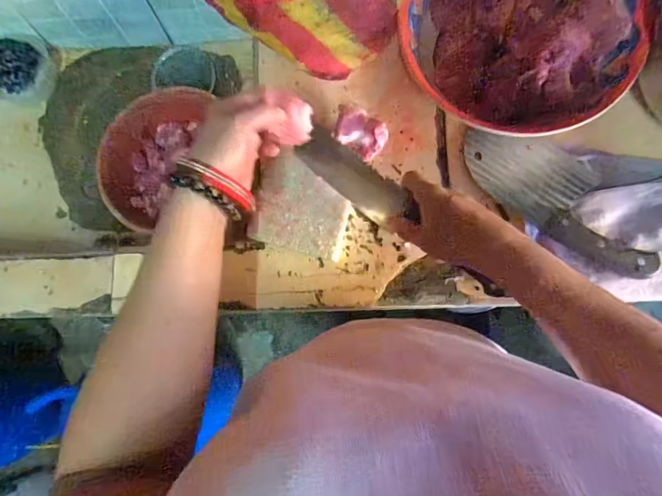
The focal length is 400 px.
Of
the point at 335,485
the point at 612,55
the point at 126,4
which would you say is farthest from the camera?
the point at 126,4

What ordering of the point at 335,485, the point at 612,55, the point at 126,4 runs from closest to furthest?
the point at 335,485 < the point at 612,55 < the point at 126,4

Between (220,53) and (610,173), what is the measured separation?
610 mm

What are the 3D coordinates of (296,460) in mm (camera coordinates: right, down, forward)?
(-14, 86, 163)

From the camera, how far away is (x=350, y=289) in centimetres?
45.7

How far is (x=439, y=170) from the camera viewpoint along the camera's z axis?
46.6 centimetres

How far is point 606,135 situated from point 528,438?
1.638 ft

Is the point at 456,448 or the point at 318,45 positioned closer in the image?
the point at 456,448

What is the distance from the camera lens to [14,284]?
49.3 centimetres

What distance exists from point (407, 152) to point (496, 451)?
0.371m

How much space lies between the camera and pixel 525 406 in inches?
7.03

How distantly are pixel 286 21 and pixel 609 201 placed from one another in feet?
1.278

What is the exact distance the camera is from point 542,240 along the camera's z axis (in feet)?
1.428

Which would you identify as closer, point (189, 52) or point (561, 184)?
point (561, 184)

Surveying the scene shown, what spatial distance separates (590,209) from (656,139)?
0.157 metres

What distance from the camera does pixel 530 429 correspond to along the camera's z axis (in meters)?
0.166

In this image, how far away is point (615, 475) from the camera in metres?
0.148

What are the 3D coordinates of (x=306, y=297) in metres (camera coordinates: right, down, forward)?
(-0.027, 0.057, 0.461)

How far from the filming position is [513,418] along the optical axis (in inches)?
6.78

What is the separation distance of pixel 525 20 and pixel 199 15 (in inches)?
19.03

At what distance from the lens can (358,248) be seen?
18.24 inches

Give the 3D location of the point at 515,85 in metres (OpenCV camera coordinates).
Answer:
(0.193, -0.170, 0.415)

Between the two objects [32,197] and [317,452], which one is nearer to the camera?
[317,452]
